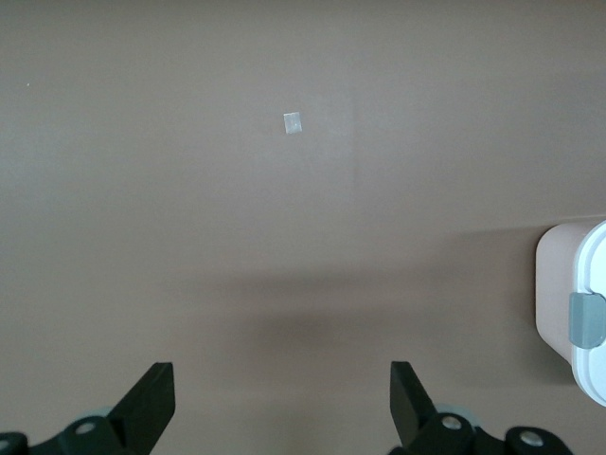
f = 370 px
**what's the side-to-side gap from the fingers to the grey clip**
Close to 333 mm right.

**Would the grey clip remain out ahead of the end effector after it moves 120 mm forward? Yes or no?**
yes

